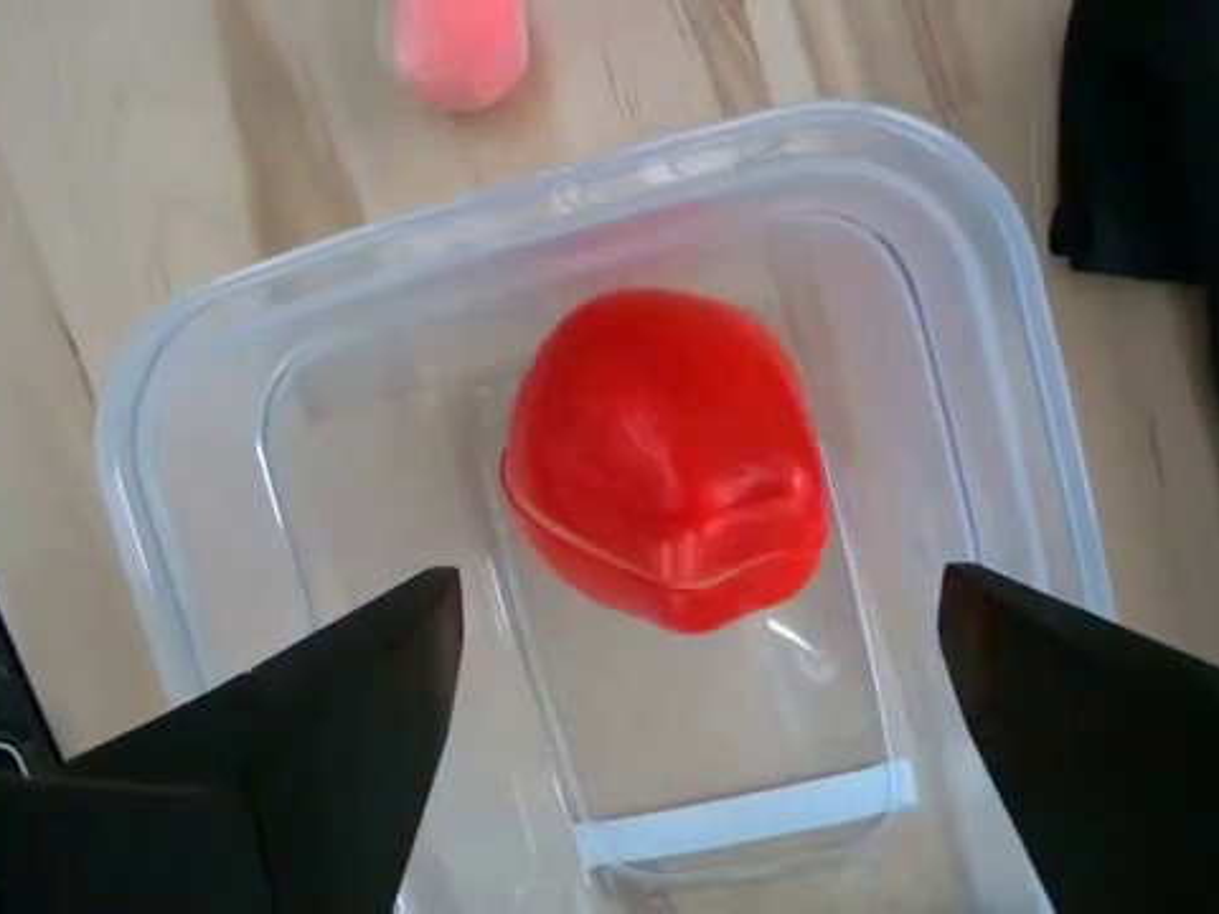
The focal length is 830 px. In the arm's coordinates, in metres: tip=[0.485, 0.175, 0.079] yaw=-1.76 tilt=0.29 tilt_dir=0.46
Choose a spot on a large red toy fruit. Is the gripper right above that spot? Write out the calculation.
Large red toy fruit: pixel (664, 478)
Spot straight below the gripper: (723, 562)
Gap right in the image ≈ -0.009 m
Gap up in the image ≈ 0.014 m
Image right, in the arm's axes = (cos(yaw), sin(yaw)) = (cos(-1.76), sin(-1.76)) = (-0.188, -0.982)
Image up, in the arm's axes = (-sin(yaw), cos(yaw)) = (0.982, -0.188)
Move = gap right × image right + gap up × image up = -0.009 × (-0.188, -0.982) + 0.014 × (0.982, -0.188) = (0.015, 0.006) m
New position = tip + move = (0.485, 0.175) + (0.015, 0.006) = (0.500, 0.181) m
Distance to move = √(0.015² + 0.006²) = 0.016 m
Lined up (within 0.02 m)? 0.016 < 0.02, so yes
